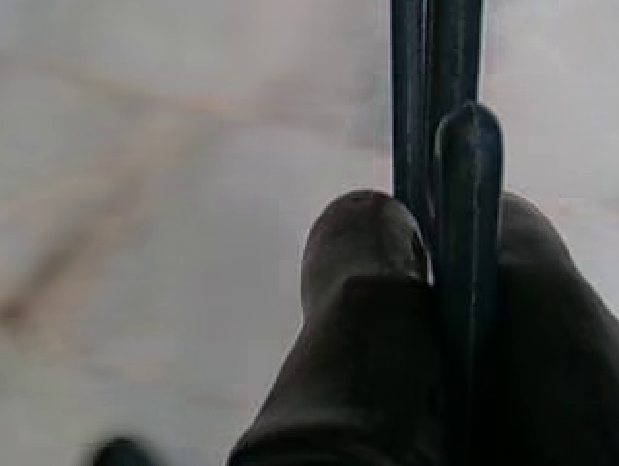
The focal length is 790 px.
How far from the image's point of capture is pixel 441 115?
0.078m

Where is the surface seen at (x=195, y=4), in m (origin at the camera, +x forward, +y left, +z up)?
(0.738, 0.110, 0.219)

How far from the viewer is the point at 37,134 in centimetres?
75.8

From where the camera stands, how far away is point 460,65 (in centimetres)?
7.3

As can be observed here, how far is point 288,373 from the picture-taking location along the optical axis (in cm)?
6.3

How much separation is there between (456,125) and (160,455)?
660 millimetres

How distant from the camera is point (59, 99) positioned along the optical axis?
0.757m

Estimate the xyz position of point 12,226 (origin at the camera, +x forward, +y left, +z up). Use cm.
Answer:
(75.7, 28.4, 0.7)

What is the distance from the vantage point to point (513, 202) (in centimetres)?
8.7

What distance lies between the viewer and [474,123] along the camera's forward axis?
66 millimetres

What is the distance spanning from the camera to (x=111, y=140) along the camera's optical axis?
0.744m

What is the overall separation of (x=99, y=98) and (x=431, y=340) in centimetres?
72.8

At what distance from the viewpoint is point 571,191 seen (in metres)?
0.642

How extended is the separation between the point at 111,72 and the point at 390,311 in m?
0.727

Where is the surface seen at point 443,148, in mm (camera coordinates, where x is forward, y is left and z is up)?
(67, -12, 7)
